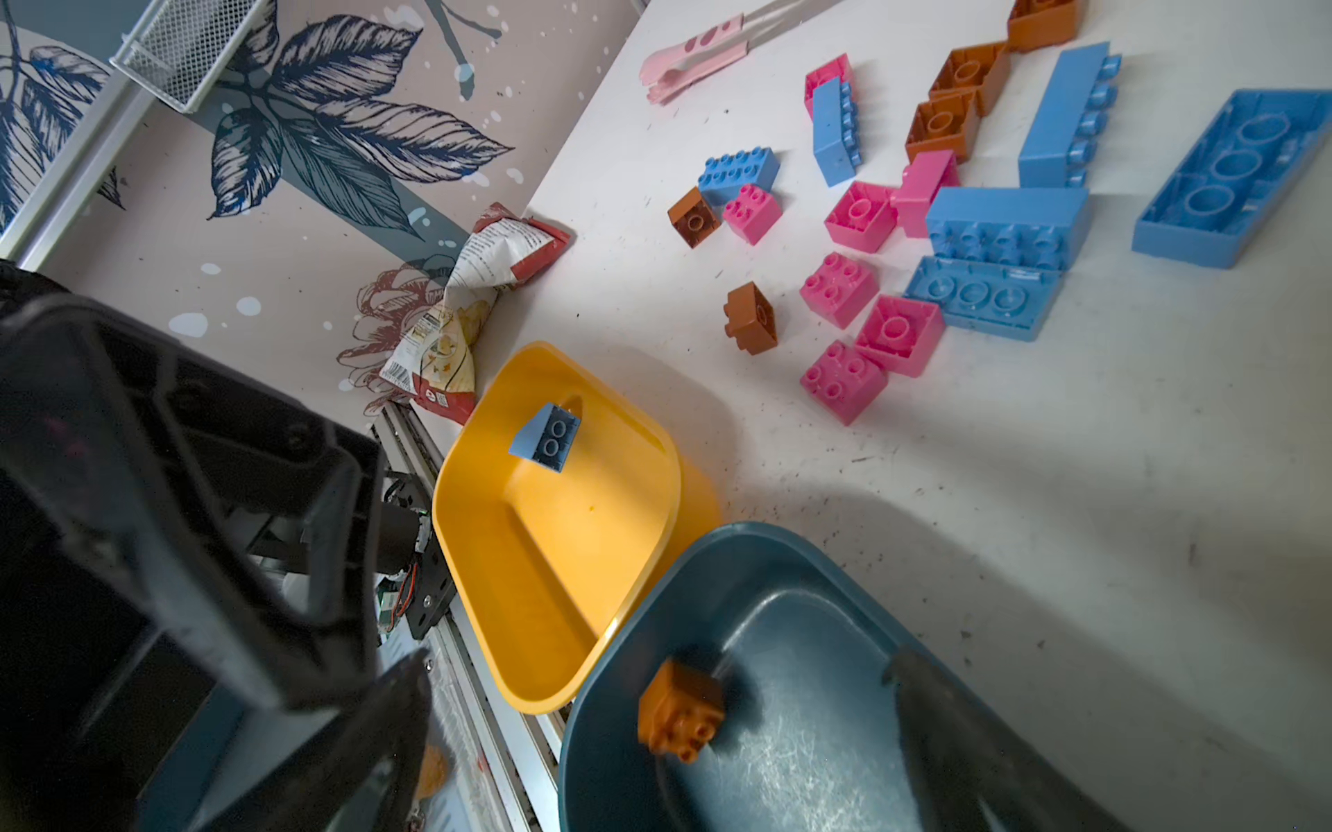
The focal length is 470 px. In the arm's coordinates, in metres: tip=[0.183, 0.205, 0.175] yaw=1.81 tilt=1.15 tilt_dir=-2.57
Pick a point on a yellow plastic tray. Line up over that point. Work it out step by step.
Yellow plastic tray: at (562, 547)
Spot straight below the gripper: (883, 701)
Offset right in the picture ≈ -0.214 m
Offset up in the picture ≈ 0.105 m
Picture right, in the arm's axes = (cos(yaw), sin(yaw)) = (cos(1.81), sin(1.81)) = (-0.237, 0.972)
Picture up, in the arm's axes = (-sin(yaw), cos(yaw)) = (-0.972, -0.237)
Move = offset right × picture right + offset up × picture up = -0.214 × (-0.237, 0.972) + 0.105 × (-0.972, -0.237) = (-0.051, -0.233) m
Goal = tip + move = (0.183, 0.205) + (-0.051, -0.233) = (0.132, -0.028) m
Distance to move = √((-0.051)² + (-0.233)²) = 0.239 m
Lined up to begin with (within 0.02 m)? 0.239 ≥ 0.02, so no
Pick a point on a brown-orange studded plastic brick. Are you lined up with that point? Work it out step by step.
Brown-orange studded plastic brick: at (682, 715)
Spot straight below the gripper: (883, 701)
Offset right in the picture ≈ -0.084 m
Offset up in the picture ≈ -0.003 m
Picture right, in the arm's axes = (cos(yaw), sin(yaw)) = (cos(1.81), sin(1.81)) = (-0.237, 0.972)
Picture up, in the arm's axes = (-sin(yaw), cos(yaw)) = (-0.972, -0.237)
Move = offset right × picture right + offset up × picture up = -0.084 × (-0.237, 0.972) + (-0.003) × (-0.972, -0.237) = (0.023, -0.081) m
Goal = tip + move = (0.183, 0.205) + (0.023, -0.081) = (0.206, 0.124) m
Distance to move = √(0.023² + (-0.081)²) = 0.084 m
Lined up (within 0.02 m)? 0.084 ≥ 0.02, so no
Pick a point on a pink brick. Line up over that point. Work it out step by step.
Pink brick: at (843, 383)
Spot straight below the gripper: (883, 701)
Offset right in the picture ≈ 0.021 m (measured in the arm's xy plane; from this camera angle, the point appears left of the landing spot)
Offset up in the picture ≈ 0.139 m
Picture right, in the arm's axes = (cos(yaw), sin(yaw)) = (cos(1.81), sin(1.81)) = (-0.237, 0.972)
Picture up, in the arm's axes = (-sin(yaw), cos(yaw)) = (-0.972, -0.237)
Move = offset right × picture right + offset up × picture up = 0.021 × (-0.237, 0.972) + 0.139 × (-0.972, -0.237) = (-0.140, -0.013) m
Goal = tip + move = (0.183, 0.205) + (-0.140, -0.013) = (0.043, 0.192) m
Distance to move = √((-0.140)² + (-0.013)²) = 0.141 m
Lined up to begin with (within 0.02 m)? 0.141 ≥ 0.02, so no
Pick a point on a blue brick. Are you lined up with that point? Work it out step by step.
Blue brick: at (1079, 93)
Spot straight below the gripper: (883, 701)
Offset right in the picture ≈ 0.161 m
Offset up in the picture ≈ 0.229 m
Picture right, in the arm's axes = (cos(yaw), sin(yaw)) = (cos(1.81), sin(1.81)) = (-0.237, 0.972)
Picture up, in the arm's axes = (-sin(yaw), cos(yaw)) = (-0.972, -0.237)
Move = offset right × picture right + offset up × picture up = 0.161 × (-0.237, 0.972) + 0.229 × (-0.972, -0.237) = (-0.261, 0.102) m
Goal = tip + move = (0.183, 0.205) + (-0.261, 0.102) = (-0.078, 0.307) m
Distance to move = √((-0.261)² + 0.102²) = 0.280 m
Lined up (within 0.02 m)? 0.280 ≥ 0.02, so no
